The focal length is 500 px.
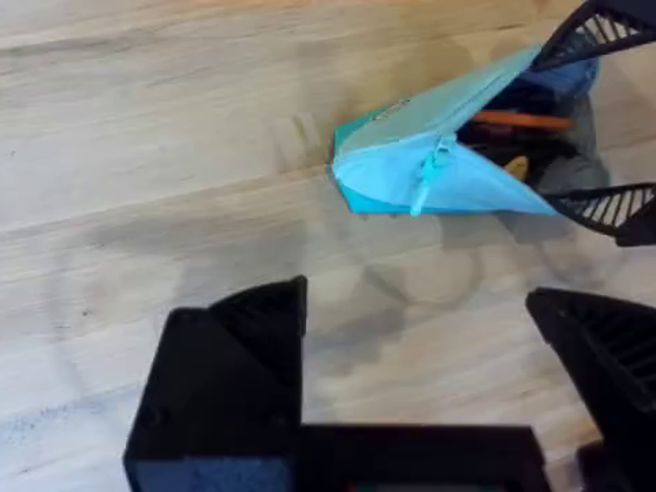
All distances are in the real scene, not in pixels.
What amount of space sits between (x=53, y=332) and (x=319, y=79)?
300mm

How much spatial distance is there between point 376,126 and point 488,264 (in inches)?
6.86

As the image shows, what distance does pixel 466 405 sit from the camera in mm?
461

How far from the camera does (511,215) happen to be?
477 mm

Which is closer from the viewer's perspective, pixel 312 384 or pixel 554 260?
pixel 312 384

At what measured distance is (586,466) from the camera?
1.592ft

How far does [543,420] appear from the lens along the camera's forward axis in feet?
1.57

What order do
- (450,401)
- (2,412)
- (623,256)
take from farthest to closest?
1. (623,256)
2. (450,401)
3. (2,412)

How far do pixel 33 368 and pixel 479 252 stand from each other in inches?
15.28

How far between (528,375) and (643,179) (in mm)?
230

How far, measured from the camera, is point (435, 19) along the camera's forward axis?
463 millimetres

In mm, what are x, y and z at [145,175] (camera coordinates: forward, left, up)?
(397, 148, 57)

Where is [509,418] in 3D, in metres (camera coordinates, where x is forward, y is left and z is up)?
(0.471, -0.169, -0.161)

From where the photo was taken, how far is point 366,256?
44.1 centimetres

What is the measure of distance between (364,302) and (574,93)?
257 mm

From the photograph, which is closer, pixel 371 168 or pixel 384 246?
pixel 371 168

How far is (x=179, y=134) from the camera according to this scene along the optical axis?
1.326 ft

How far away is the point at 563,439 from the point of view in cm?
48.4

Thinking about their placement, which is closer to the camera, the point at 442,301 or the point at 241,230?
the point at 241,230

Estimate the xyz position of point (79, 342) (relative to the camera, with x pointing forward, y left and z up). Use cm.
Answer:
(38.1, 19.4, -7.5)

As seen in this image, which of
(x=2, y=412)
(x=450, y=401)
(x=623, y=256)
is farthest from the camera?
(x=623, y=256)

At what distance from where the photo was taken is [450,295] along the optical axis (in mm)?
459

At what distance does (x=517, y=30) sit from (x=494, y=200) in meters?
0.19
